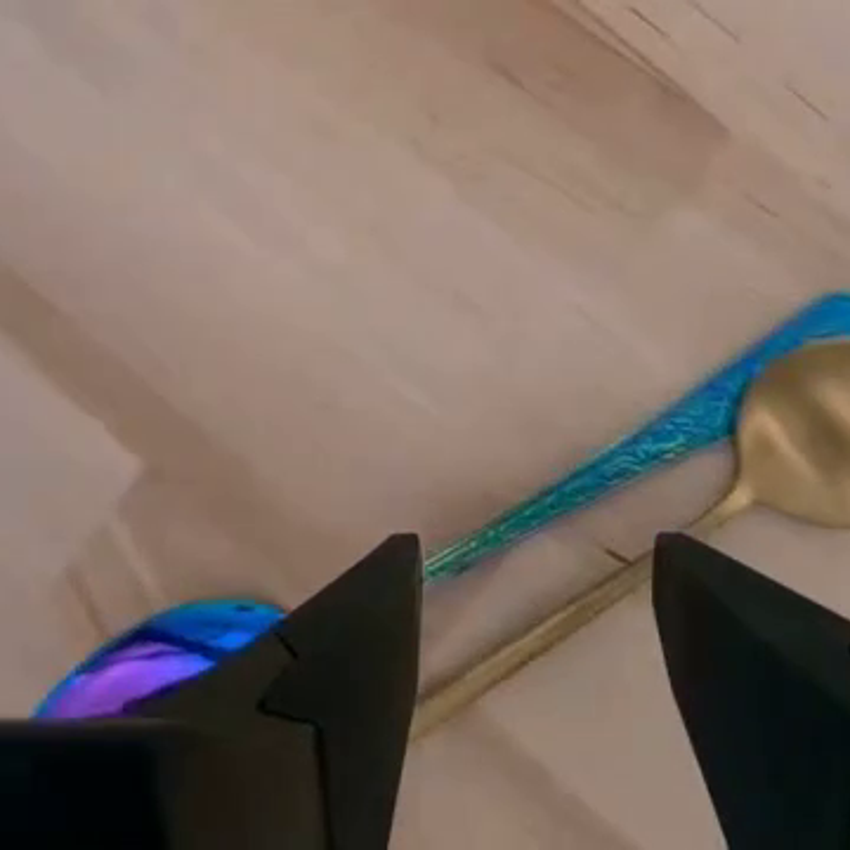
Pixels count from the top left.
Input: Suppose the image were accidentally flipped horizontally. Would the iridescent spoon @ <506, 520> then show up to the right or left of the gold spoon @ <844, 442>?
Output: right
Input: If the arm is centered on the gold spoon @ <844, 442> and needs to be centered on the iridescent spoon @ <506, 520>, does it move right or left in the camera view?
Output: left
